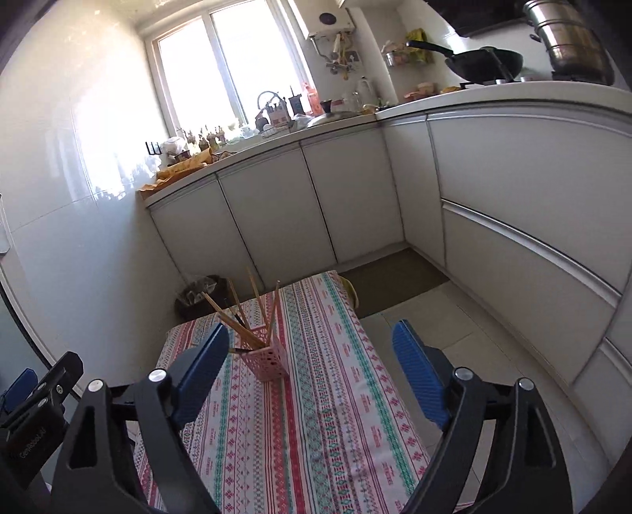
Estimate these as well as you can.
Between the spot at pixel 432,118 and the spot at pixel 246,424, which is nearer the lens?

The spot at pixel 246,424.

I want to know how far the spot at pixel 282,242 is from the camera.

117.6 centimetres.

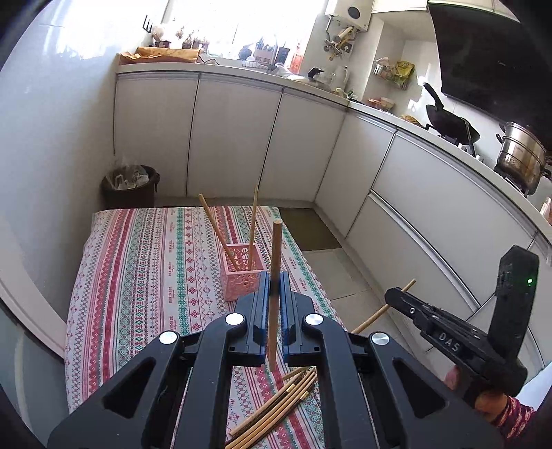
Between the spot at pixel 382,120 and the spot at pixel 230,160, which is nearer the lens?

The spot at pixel 382,120.

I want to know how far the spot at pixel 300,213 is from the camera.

137.7 centimetres.

